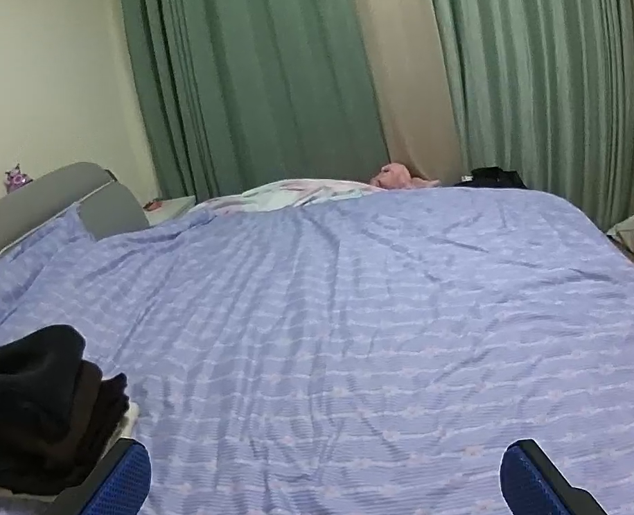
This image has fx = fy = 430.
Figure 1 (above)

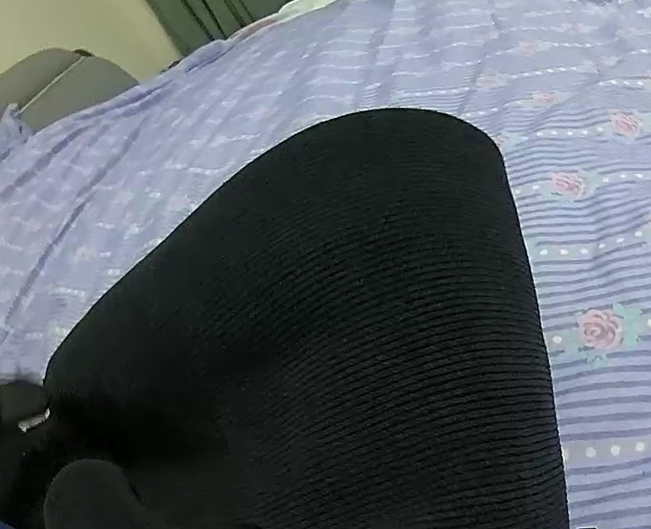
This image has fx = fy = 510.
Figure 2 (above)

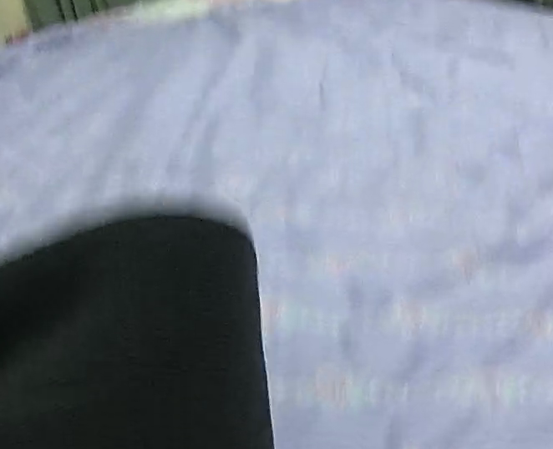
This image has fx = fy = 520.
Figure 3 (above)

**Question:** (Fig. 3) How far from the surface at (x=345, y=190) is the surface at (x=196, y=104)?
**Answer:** 271 millimeters

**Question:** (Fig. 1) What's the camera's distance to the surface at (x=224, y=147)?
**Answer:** 2478 millimeters

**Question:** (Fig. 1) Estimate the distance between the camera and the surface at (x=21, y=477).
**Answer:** 529 millimeters

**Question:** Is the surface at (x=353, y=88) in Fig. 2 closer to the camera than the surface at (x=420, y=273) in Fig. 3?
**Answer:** no

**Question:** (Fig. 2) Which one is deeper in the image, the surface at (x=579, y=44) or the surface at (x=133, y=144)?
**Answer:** the surface at (x=133, y=144)

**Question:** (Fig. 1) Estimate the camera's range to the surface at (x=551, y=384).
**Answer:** 657 millimeters

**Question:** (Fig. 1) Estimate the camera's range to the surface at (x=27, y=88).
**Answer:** 1581 millimeters

